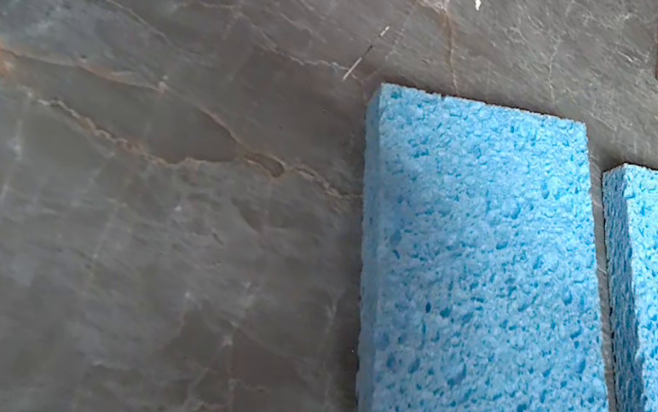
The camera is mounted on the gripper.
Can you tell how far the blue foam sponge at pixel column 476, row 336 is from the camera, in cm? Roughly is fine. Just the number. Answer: 16
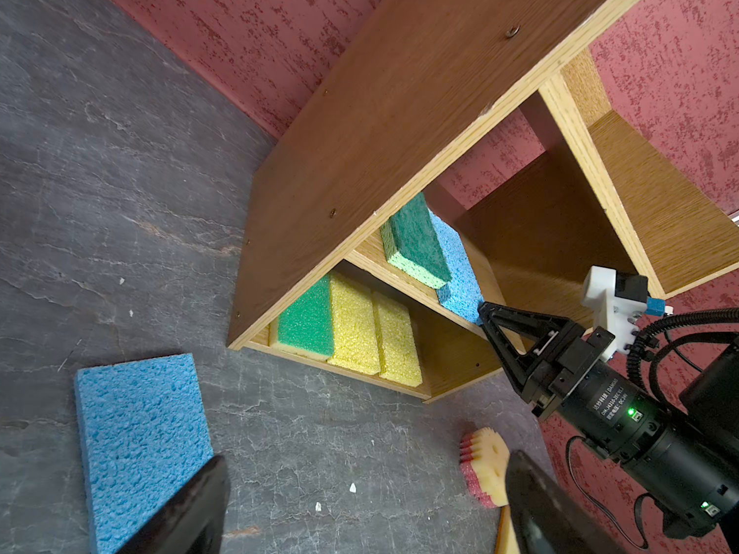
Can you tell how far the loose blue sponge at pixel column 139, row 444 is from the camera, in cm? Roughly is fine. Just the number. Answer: 23
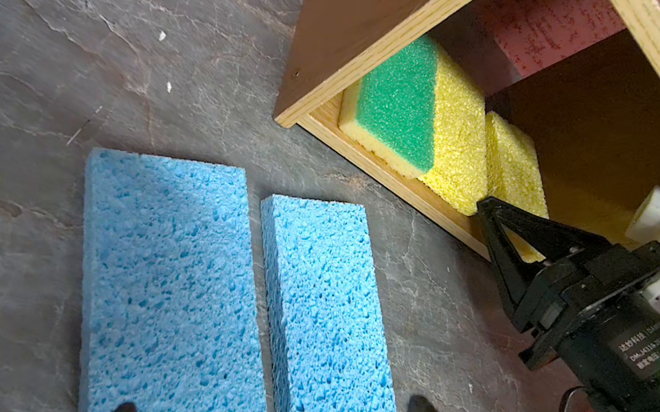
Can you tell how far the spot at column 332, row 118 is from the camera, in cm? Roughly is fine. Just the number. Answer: 27
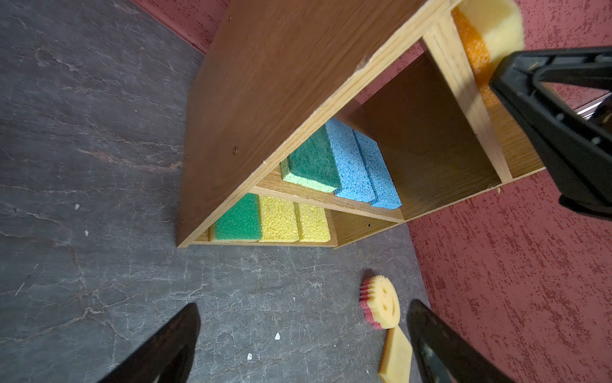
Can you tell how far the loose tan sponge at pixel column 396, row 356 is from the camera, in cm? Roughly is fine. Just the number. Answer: 45
